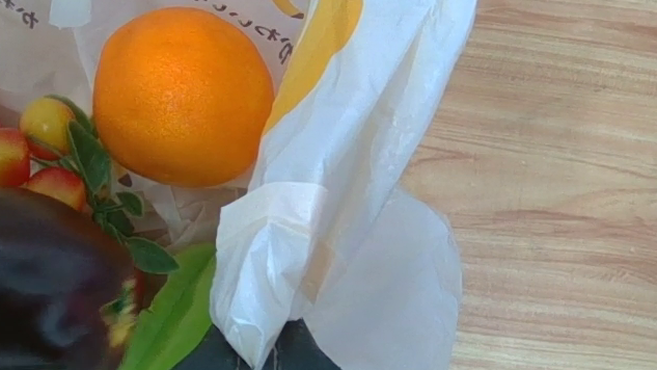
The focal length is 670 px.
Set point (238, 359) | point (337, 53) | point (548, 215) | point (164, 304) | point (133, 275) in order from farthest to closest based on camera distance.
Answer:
1. point (548, 215)
2. point (164, 304)
3. point (133, 275)
4. point (337, 53)
5. point (238, 359)

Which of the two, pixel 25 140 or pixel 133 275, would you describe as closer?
pixel 133 275

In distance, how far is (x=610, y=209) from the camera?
325mm

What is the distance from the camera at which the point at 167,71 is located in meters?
0.251

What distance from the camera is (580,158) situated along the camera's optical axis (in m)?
0.328

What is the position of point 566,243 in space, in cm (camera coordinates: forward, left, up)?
(32.4, -11.0, -2.8)

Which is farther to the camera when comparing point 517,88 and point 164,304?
point 517,88

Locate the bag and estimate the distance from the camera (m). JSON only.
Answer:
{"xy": [390, 1], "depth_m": 0.132}

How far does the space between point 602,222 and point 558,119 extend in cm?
5.3

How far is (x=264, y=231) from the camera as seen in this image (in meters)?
0.109

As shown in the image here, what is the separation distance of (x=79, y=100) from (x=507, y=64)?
0.207 meters

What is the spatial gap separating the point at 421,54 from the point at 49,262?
4.90 inches

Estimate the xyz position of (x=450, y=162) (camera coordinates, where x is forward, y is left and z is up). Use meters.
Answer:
(0.331, -0.058, 0.010)

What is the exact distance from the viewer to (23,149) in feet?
0.826

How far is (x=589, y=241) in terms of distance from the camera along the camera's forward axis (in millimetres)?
323

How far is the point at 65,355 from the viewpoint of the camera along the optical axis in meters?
0.187

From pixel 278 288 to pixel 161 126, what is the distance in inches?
6.35

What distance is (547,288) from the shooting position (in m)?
0.322
